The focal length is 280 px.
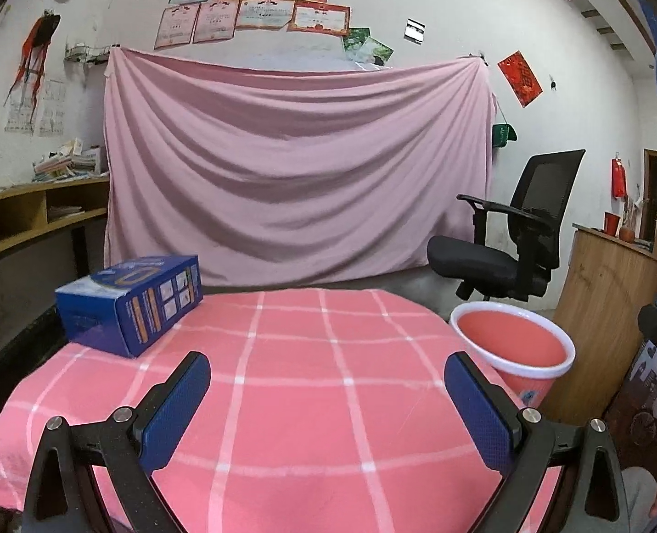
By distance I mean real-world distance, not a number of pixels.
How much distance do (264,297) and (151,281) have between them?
8.46 inches

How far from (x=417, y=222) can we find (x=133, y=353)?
1222mm

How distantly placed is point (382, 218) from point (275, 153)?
0.537m

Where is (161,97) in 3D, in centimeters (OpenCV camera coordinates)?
(-69.6, -72.1, 87.1)

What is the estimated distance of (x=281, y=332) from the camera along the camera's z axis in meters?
0.359

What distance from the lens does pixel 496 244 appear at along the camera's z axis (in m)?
1.419

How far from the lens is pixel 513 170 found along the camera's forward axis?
1307 mm

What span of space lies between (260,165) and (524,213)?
95.0 cm

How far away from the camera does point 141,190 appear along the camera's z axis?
94.8 cm

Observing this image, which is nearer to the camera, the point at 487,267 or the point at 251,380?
the point at 251,380

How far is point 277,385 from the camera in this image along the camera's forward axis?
24.7 cm

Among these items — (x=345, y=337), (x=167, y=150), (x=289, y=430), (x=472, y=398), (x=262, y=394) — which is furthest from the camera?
(x=167, y=150)

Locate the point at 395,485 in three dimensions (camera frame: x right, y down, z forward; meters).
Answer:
(0.047, 0.150, 0.147)

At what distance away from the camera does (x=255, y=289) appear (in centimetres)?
120.5

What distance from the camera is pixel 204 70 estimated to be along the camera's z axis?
0.885 meters

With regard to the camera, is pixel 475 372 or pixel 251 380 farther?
pixel 251 380

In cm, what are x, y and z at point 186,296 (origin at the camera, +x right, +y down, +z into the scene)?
(-20.2, 4.1, 36.3)

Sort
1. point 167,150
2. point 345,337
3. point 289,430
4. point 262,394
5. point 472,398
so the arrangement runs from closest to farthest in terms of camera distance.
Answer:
point 472,398
point 289,430
point 262,394
point 345,337
point 167,150

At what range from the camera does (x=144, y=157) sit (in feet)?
3.031

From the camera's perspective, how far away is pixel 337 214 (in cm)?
118.7

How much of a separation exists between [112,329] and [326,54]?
130.5cm

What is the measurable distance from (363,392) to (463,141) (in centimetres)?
133.4

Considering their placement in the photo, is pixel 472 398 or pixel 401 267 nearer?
pixel 472 398
